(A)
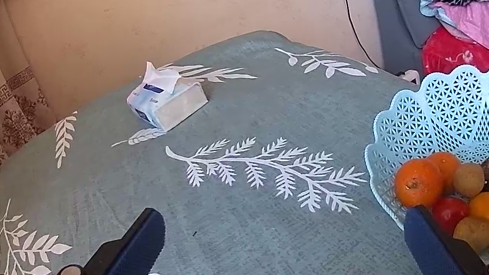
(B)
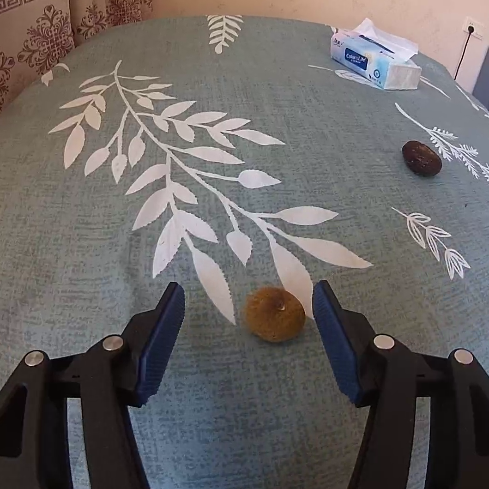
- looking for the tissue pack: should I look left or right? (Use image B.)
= right
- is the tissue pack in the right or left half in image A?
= left
